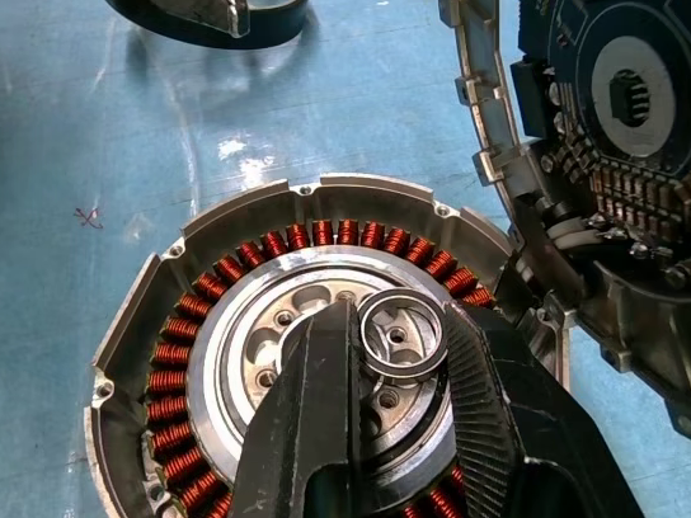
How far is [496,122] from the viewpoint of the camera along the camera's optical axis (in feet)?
0.348

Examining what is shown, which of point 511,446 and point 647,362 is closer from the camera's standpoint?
point 511,446

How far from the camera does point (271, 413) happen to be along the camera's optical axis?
6.7 centimetres

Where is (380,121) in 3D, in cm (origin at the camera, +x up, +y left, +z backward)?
(5.2, -1.3, -19.3)

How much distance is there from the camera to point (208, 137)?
18.8 centimetres

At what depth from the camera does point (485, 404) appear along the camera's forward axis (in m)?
0.072

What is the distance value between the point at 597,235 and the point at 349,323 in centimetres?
4.5

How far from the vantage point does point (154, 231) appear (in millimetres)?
162

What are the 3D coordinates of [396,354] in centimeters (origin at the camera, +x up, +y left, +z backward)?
(-1.9, -1.0, -10.0)

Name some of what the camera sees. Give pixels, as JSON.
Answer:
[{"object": "small ring", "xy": [400, 335]}]

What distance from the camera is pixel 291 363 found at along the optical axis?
77 millimetres

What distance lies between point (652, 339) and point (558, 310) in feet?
0.076

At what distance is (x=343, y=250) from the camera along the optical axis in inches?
4.79

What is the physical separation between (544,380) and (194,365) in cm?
6.9

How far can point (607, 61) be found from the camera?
0.234 feet

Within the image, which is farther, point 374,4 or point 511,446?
point 374,4

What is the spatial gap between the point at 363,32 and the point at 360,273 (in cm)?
15.3

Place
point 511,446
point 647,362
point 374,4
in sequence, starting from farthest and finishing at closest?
point 374,4 → point 647,362 → point 511,446
